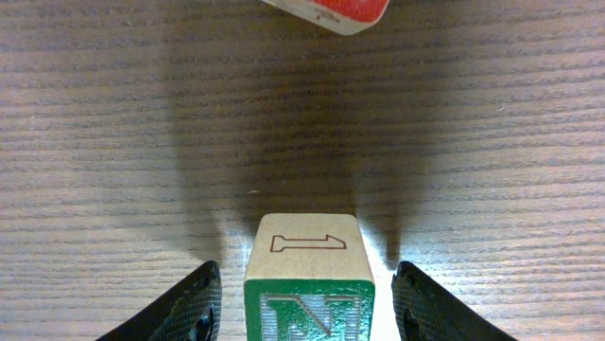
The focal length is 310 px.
I need to move sideways to line up with the block near (309, 289), and the move is 2 mm right.
